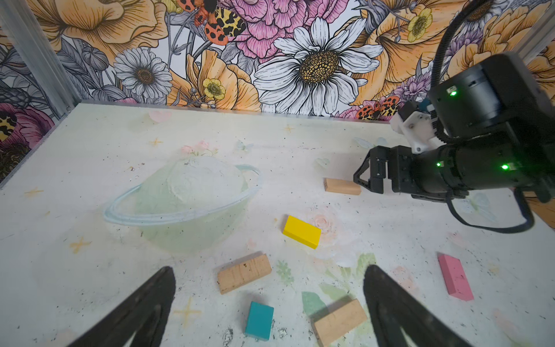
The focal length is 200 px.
Question: If a line-scan sensor read this frame column by column starting from the right edge, which would it capture first, the pink block near (457, 284) or the yellow block near (299, 230)? Format: JSON
Answer: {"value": "the pink block"}

Question: Relative to the pink block near (457, 284), is the camera's pointing error a rightward one? Format: JSON
Answer: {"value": "no"}

